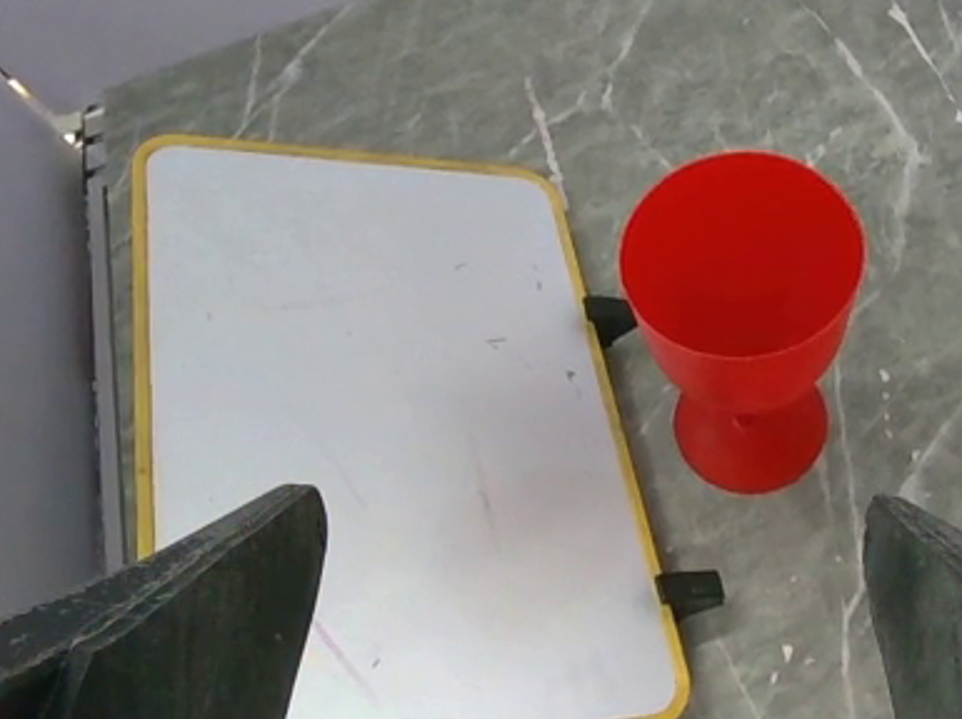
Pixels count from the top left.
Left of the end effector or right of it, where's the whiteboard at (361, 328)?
left

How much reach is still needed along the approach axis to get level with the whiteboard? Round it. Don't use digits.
twenty-two centimetres

